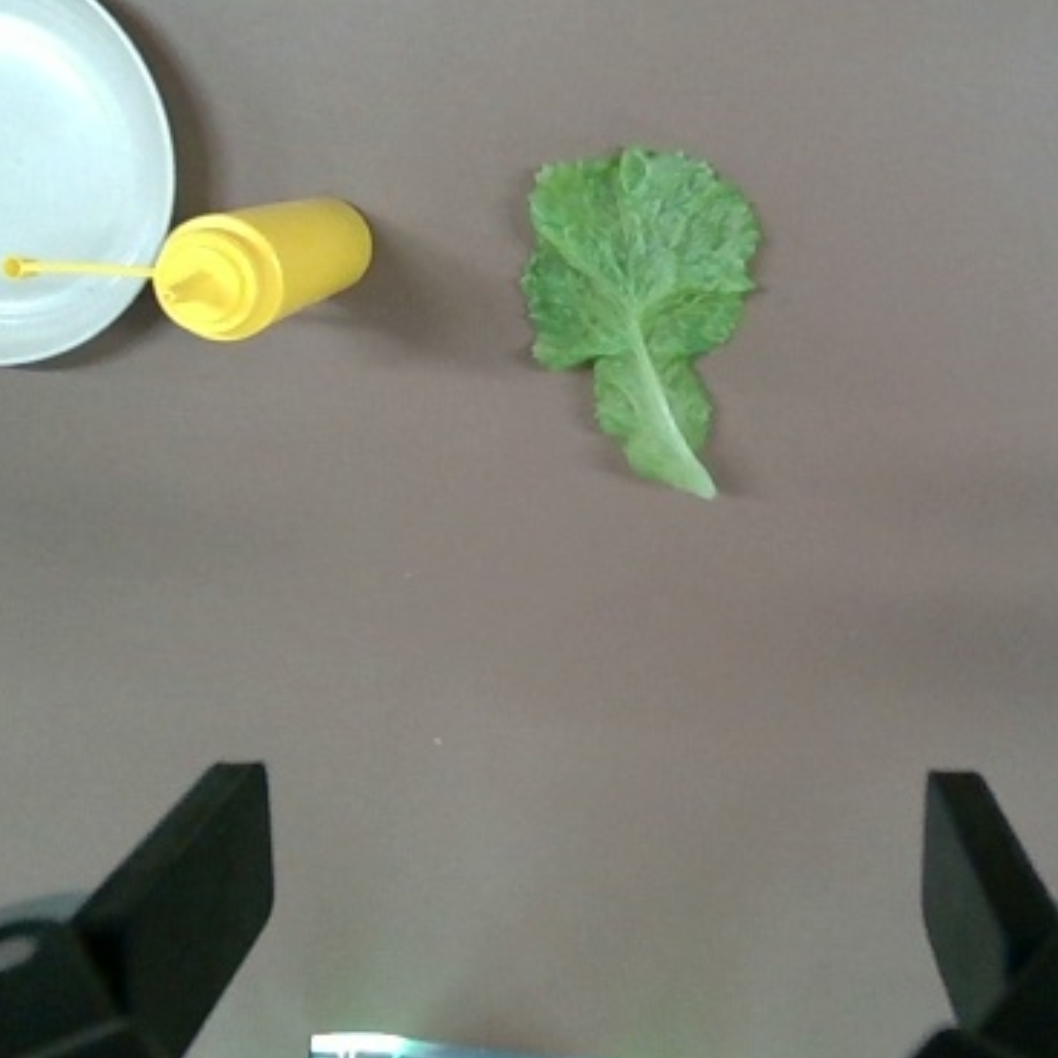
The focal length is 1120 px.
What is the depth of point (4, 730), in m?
0.610
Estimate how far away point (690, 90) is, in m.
0.537
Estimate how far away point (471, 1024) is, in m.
0.653
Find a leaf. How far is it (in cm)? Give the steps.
Position in the image: (647, 240)
Endpoints: (616, 435), (654, 152)
Apparent span = √((654 - 616)² + (435 - 152)²) = 286 px
Physical span ≈ 13.8 cm
Depth = focal length · physical span / apparent span = 1120 · 13.8 / 286 = 54.0 cm
